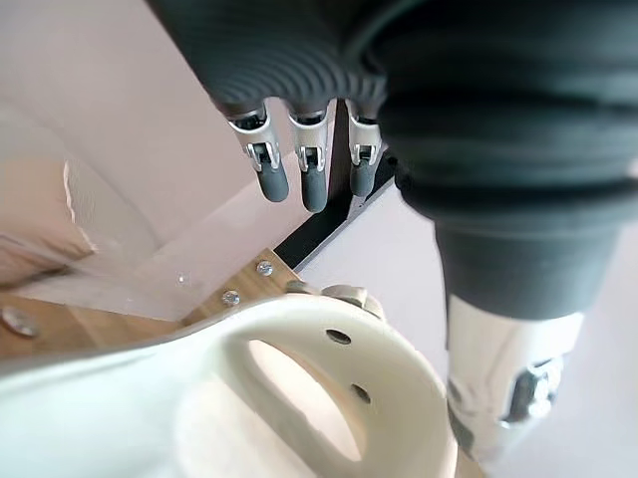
The camera sees the surface at x=384, y=43 at a depth of 4.7 centimetres.
The camera sees the surface at x=184, y=280 at a depth of 18.8 centimetres.
The camera sees the slipper at x=299, y=397 at a depth of 11.7 centimetres.
The camera sees the surface at x=95, y=366 at a depth of 8.3 centimetres.
